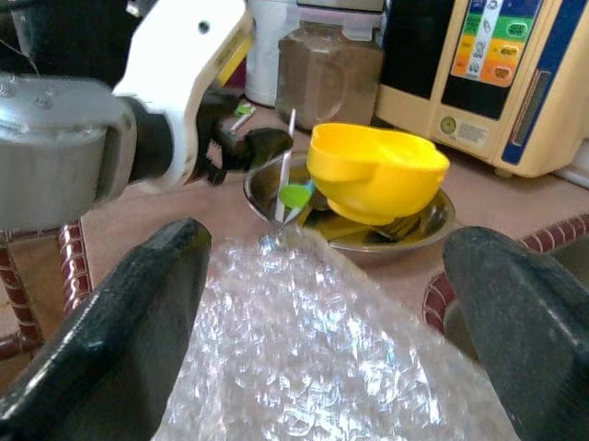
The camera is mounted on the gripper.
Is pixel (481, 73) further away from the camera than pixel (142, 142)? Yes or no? yes
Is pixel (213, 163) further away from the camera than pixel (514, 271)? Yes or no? yes
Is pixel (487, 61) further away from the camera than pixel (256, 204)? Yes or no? yes
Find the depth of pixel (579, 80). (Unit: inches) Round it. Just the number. 13
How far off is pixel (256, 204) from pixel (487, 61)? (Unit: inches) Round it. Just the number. 11
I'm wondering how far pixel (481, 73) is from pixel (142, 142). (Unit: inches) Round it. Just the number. 13
